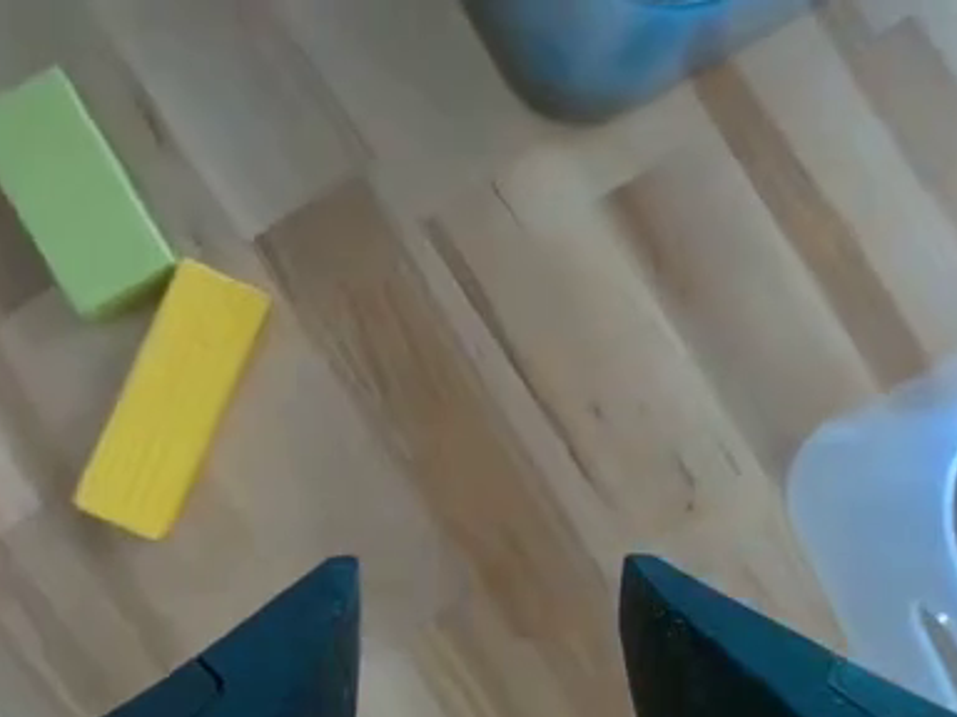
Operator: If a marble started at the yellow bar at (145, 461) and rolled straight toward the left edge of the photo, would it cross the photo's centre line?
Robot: no
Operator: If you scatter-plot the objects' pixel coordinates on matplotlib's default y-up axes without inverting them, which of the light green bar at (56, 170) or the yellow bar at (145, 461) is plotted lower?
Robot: the light green bar
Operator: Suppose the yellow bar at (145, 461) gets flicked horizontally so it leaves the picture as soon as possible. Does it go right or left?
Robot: left
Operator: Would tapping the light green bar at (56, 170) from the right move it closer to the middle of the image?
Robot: no
